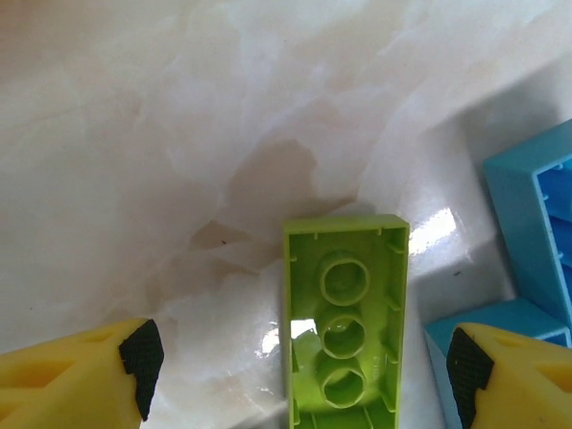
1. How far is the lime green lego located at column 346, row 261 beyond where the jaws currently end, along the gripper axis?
approximately 1.2 centimeters
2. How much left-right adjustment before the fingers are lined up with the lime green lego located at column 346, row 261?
1.1 centimeters right
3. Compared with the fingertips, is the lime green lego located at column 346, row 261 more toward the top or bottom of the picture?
top
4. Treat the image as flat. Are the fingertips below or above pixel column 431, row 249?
below
